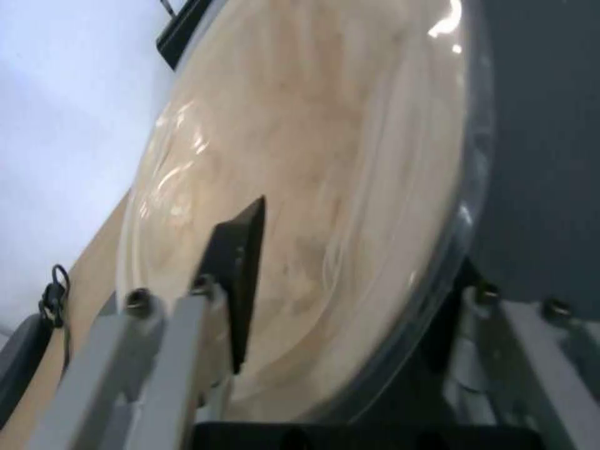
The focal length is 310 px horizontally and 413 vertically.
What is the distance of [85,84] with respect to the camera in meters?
0.500

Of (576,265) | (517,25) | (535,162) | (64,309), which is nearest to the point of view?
(576,265)

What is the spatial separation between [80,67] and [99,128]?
0.076 metres

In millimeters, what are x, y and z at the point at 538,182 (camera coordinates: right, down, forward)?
(98, -13, 122)

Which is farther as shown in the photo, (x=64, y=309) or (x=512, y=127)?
(x=64, y=309)

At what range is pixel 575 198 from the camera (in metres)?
0.111

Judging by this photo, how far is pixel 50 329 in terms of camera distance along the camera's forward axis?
0.436m

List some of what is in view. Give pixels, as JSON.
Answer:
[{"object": "beige bowl", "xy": [325, 187]}]

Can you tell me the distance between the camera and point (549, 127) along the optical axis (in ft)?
0.423

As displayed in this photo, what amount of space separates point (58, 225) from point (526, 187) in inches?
26.75

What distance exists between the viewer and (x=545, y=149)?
126 millimetres

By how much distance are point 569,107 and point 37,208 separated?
2.295ft

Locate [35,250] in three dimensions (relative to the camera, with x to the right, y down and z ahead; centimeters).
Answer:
(-47.8, 3.6, 54.6)

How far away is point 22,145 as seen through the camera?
49.3cm

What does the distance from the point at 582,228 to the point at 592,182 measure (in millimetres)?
15

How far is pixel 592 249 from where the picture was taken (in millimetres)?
101

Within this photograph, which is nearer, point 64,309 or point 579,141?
point 579,141

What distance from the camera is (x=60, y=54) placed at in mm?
476
